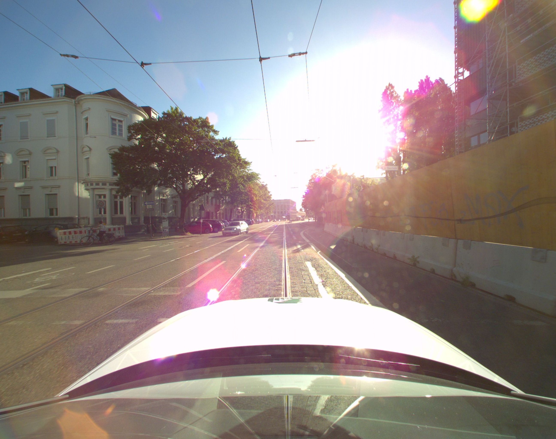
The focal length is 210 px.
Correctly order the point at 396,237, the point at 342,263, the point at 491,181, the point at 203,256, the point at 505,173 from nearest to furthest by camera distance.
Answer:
the point at 505,173, the point at 491,181, the point at 342,263, the point at 396,237, the point at 203,256

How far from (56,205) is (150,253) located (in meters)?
18.9

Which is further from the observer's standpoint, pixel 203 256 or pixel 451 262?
pixel 203 256

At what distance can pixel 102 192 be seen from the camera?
19.6 m

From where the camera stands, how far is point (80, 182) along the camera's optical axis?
66.0 ft

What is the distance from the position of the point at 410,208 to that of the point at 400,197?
26.4 inches

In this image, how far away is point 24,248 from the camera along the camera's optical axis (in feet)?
44.7

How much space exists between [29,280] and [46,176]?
21708 millimetres

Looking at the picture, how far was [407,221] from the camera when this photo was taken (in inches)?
284

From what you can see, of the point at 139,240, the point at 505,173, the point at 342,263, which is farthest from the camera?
the point at 139,240

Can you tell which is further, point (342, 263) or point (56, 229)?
point (56, 229)

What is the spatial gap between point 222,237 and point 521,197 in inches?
649

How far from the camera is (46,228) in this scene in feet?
53.2

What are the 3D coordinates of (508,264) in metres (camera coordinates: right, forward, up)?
(4.27, 3.93, -0.86)

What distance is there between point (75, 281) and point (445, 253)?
31.7 feet

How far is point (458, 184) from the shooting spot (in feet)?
16.5

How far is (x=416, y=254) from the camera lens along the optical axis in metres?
6.58

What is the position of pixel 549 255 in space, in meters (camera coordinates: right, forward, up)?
(4.27, 3.33, -0.59)

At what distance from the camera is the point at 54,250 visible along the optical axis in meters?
11.7

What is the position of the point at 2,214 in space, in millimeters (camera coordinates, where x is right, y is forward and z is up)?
(-27898, 20791, 341)

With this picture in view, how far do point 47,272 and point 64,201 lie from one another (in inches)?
740

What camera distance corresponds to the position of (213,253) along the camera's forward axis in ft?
30.5

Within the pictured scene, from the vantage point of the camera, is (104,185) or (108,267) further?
(104,185)
